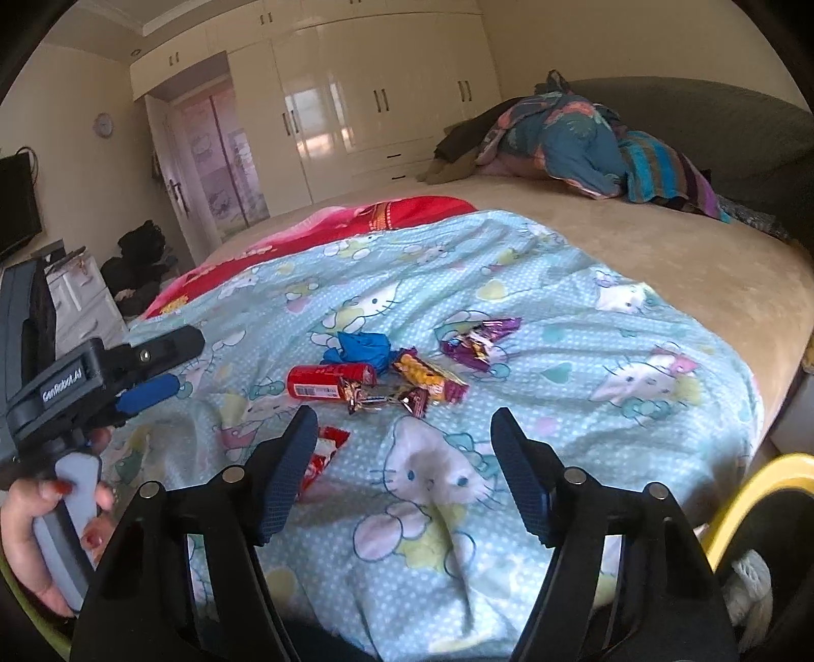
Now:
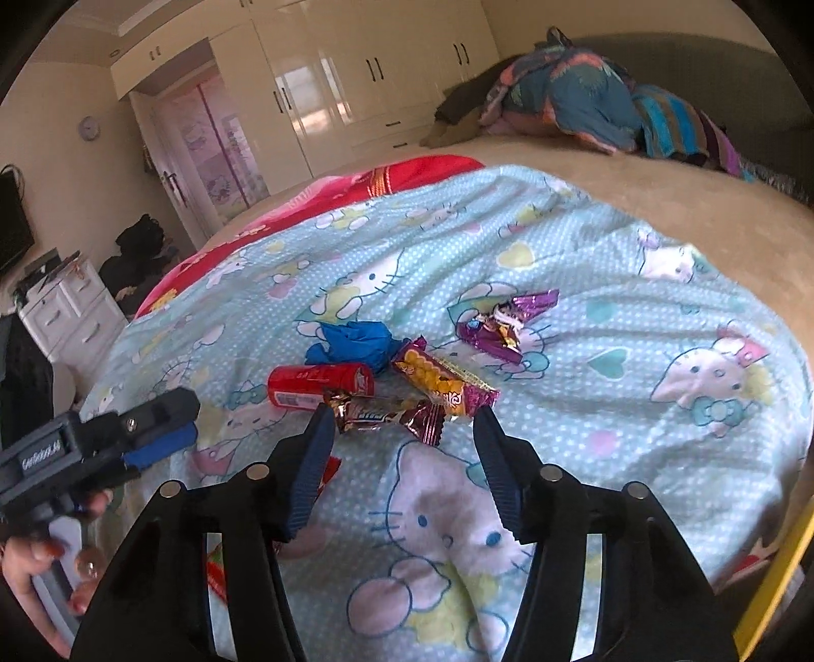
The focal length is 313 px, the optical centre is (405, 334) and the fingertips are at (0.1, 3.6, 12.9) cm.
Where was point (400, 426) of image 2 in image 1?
[397, 403]
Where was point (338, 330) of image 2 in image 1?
[351, 337]
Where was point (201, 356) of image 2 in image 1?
[223, 354]
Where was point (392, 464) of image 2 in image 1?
[390, 433]
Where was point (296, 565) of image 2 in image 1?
[313, 507]
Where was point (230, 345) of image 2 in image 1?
[252, 346]
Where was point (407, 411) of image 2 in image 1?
[403, 392]
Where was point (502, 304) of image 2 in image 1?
[476, 327]
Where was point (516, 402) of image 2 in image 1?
[481, 394]
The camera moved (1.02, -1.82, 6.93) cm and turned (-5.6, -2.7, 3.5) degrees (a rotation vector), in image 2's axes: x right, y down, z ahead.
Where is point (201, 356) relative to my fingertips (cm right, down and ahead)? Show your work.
In image 1: (223, 354)
Lens distortion: too large to triangulate
Depth by eye ≈ 27.5 cm
Right of the camera ≈ -21.2 cm
Down from the camera ≈ 2.3 cm
From the fingertips = (right, down, depth) - fingertips = (-21.2, 2.3, 27.5) - (0.1, 3.6, 12.9) = (-21.3, -1.3, 14.6) cm
Would the fingertips close on that exact spot? no
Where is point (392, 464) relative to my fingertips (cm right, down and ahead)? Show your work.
In image 1: (390, 433)
Lens distortion: small
Corrected for the turn = (390, 433) rotated by (5.6, 2.7, -3.5) degrees = (410, 400)
Parallax in y = 400 - 464 = -64 px
Pixels from centre = 400 - 334 = 66 px
Depth = (focal length × move down - pixels from centre × move ahead) / parallax = (313 × (-1.82) - 66 × 6.93) / (-64) = (-569.66 - 457.38) / (-64) = -1027.04 / (-64) = 16.0 cm
Right of the camera ≈ -0.7 cm
Down from the camera ≈ 7.2 cm
From the fingertips = (right, down, depth) - fingertips = (-0.7, 7.2, 16.0) - (0.1, 3.6, 12.9) = (-0.8, 3.6, 3.1) cm
Would the fingertips close on that exact spot? no
